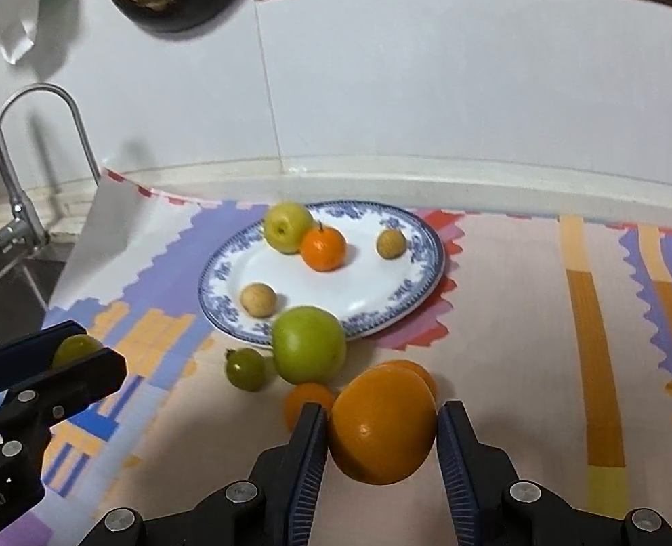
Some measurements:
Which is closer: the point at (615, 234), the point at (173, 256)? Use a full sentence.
Looking at the point at (615, 234) and the point at (173, 256), what sits nearer the lens is the point at (615, 234).
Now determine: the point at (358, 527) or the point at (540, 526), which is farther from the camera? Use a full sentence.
Out of the point at (358, 527) and the point at (540, 526), the one further from the camera is the point at (358, 527).
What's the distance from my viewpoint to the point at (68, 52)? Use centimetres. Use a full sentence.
The point at (68, 52) appears at a camera distance of 47.2 cm.
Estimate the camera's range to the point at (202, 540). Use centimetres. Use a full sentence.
The camera sees the point at (202, 540) at a depth of 5.8 cm.
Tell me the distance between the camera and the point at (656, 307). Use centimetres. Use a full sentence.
Measured from the camera, the point at (656, 307) is 27.2 cm away.
